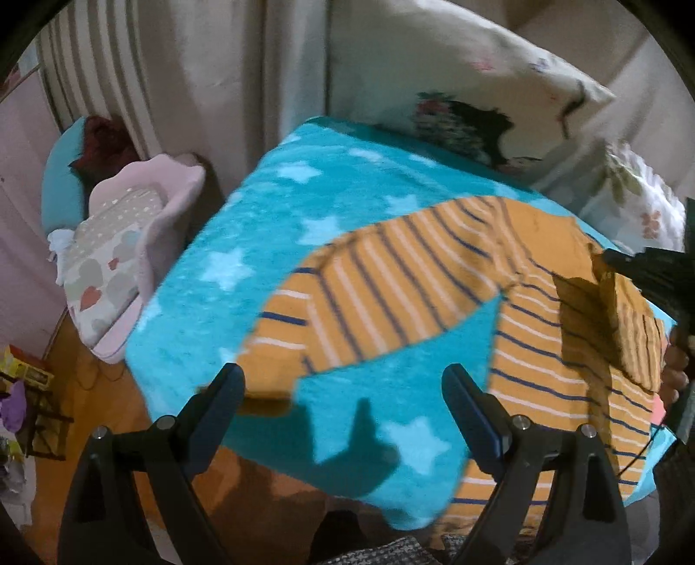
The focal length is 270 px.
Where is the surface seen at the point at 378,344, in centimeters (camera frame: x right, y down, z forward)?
(3.0, 4.6, 22.2)

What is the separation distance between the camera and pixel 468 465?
0.176 meters

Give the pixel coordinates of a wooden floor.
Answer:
(100, 391)

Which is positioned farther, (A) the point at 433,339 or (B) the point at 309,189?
(B) the point at 309,189

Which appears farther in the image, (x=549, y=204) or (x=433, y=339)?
(x=549, y=204)

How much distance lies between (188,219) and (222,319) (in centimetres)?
51.8

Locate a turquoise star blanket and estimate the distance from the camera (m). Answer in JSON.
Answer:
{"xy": [269, 226], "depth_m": 0.285}

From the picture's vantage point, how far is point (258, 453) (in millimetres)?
183

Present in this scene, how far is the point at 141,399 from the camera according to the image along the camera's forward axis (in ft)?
2.643

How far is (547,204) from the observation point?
1.194 ft

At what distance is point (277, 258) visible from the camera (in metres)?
0.268

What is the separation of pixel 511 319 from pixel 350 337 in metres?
0.174

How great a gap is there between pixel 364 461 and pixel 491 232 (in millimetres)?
287

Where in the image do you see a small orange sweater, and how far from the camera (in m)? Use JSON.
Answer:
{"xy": [417, 278], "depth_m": 0.259}

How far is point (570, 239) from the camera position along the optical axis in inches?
12.20

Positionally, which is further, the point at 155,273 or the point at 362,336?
the point at 155,273

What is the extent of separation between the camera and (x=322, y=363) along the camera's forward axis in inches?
8.45

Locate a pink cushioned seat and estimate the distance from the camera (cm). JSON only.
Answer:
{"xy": [130, 244], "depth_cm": 59.2}

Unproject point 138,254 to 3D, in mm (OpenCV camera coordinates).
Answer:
(-450, -79, 454)

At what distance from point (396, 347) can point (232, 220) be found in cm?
22.8

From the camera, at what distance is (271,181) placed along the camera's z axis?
31.2cm
